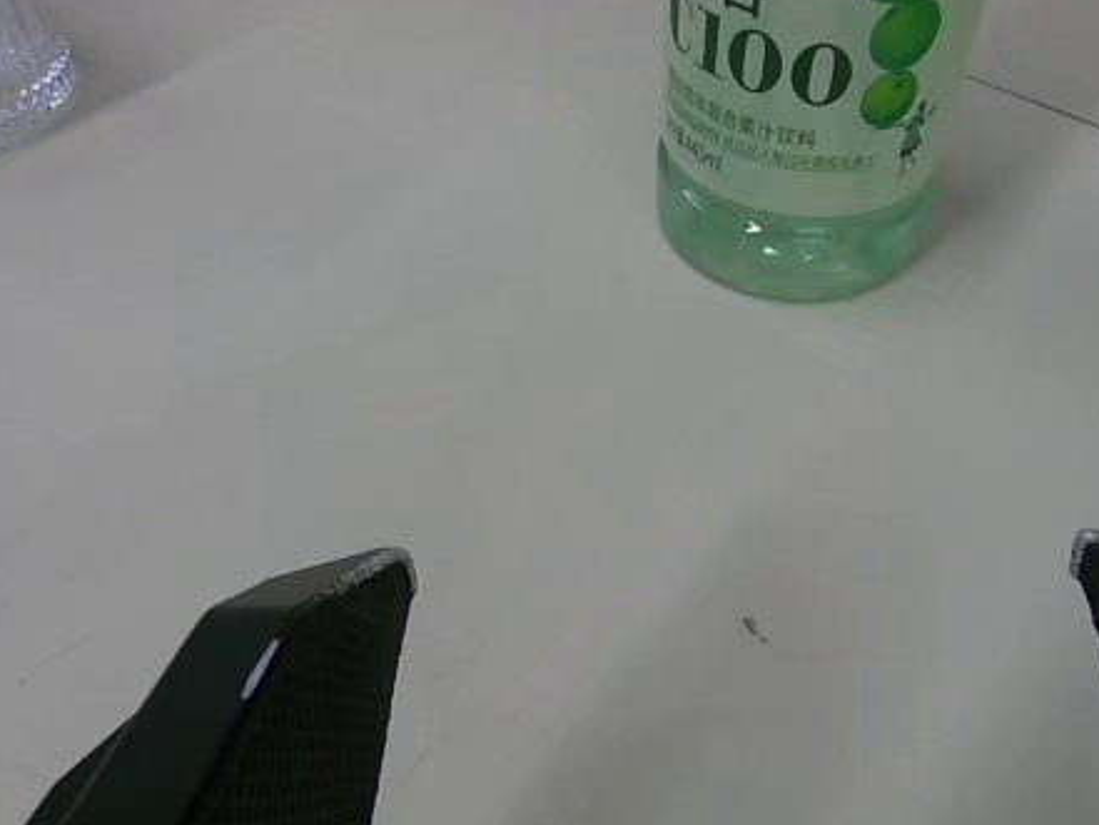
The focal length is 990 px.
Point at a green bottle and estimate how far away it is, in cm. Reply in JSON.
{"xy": [821, 23], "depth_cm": 17.3}
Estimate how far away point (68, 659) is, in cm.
15.5
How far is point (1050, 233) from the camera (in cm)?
22.9
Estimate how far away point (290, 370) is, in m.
0.195
